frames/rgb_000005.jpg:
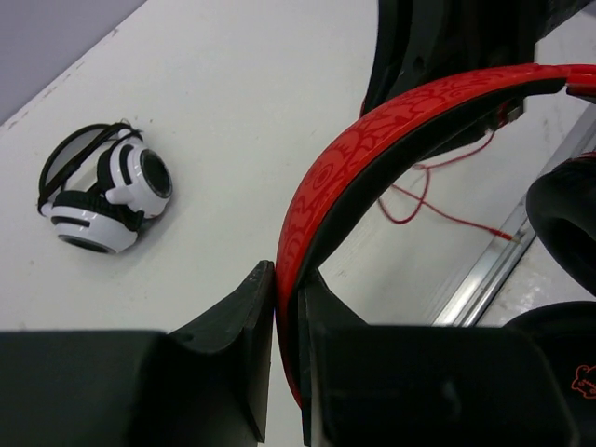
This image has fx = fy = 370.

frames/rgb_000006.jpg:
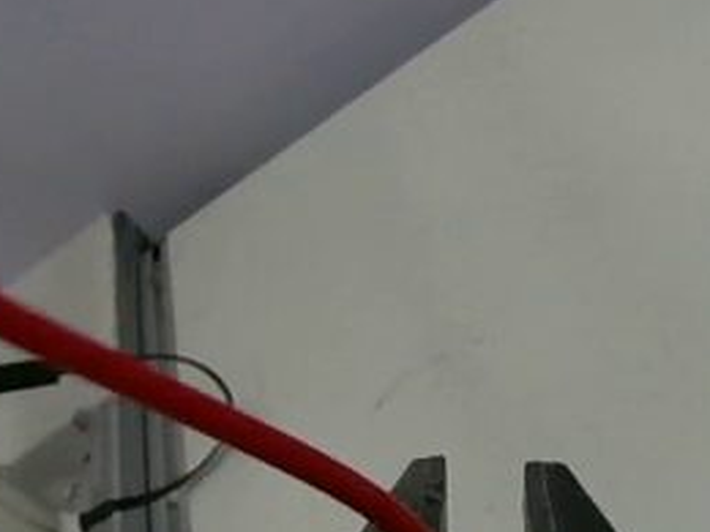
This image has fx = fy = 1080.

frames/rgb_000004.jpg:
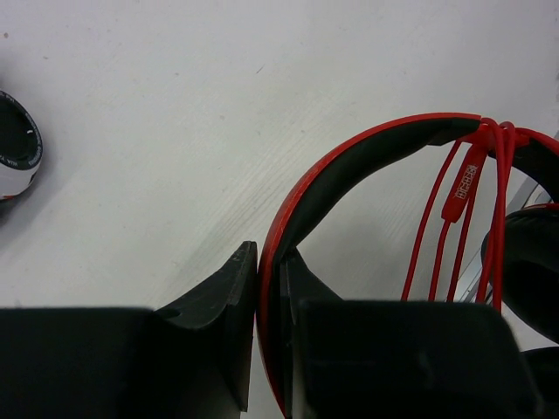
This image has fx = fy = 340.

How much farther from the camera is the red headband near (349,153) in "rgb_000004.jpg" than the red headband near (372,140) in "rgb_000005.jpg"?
1.2 inches
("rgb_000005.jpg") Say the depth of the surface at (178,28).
approx. 24.1 inches
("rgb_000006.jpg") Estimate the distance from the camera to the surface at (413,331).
approx. 20.6 inches
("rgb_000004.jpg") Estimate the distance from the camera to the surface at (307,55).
approx. 13.5 inches
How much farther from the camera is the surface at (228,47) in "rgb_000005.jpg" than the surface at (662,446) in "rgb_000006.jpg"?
7.5 inches
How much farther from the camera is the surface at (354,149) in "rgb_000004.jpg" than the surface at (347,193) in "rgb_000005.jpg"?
1.3 inches
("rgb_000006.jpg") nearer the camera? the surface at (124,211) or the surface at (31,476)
the surface at (31,476)
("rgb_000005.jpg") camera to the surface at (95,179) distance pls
approx. 20.2 inches
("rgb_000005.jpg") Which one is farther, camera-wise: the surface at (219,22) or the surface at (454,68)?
the surface at (219,22)
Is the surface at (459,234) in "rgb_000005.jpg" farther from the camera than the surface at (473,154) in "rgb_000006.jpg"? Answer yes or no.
no
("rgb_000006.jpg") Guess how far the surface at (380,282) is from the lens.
approx. 22.3 inches
